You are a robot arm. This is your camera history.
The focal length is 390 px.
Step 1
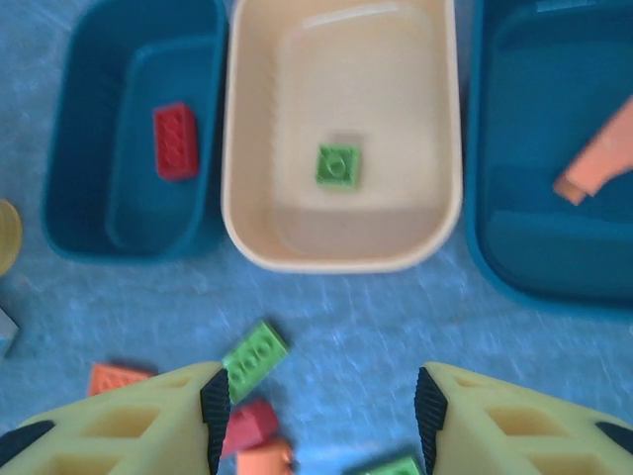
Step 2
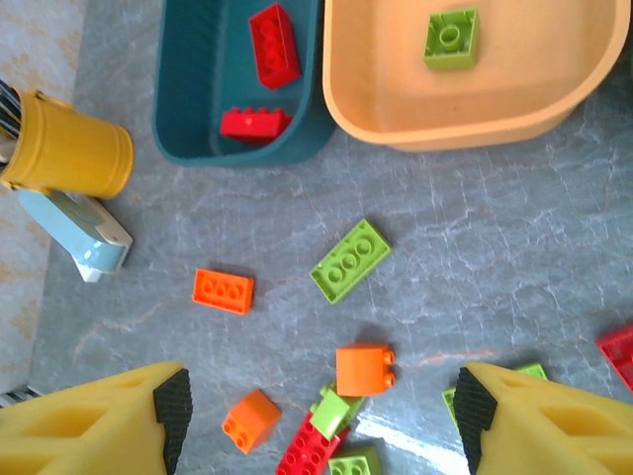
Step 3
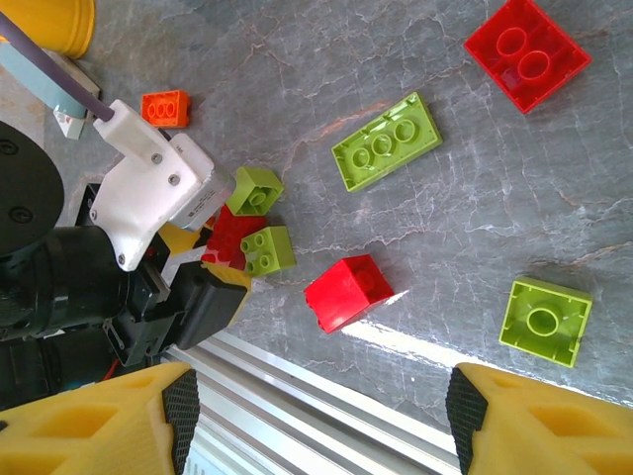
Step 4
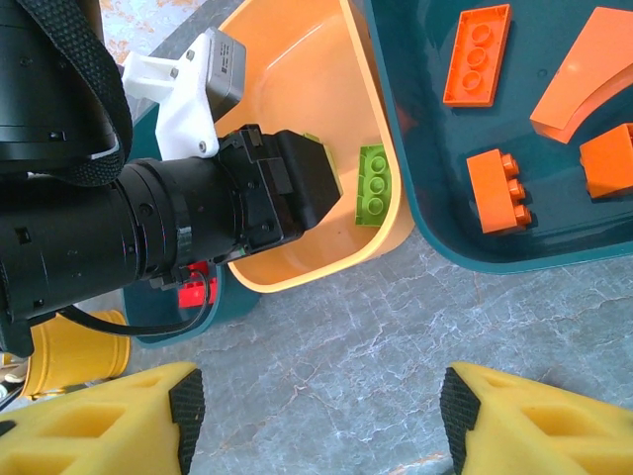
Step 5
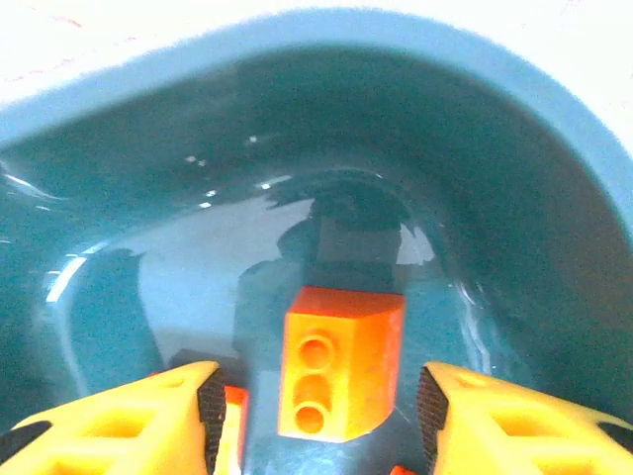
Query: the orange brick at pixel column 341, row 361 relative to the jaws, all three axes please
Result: 0.5 cm right / 0.6 cm up / 0.0 cm back
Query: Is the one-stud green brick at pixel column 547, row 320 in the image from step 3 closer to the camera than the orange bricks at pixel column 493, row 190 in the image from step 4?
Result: yes
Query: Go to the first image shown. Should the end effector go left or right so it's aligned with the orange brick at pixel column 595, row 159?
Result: right
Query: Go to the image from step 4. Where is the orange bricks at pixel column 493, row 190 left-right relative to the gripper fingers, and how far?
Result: 10.1 cm right
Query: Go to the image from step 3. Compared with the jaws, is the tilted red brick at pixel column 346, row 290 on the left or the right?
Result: right
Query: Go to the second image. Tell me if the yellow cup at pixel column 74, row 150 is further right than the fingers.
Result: no
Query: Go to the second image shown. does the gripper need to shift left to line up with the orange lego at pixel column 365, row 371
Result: no
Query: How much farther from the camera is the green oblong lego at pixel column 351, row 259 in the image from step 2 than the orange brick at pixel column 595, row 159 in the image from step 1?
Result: 5.9 cm
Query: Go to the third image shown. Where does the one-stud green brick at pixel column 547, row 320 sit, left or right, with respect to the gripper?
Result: right
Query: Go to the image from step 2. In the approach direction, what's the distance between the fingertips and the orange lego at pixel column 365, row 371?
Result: 13.2 cm
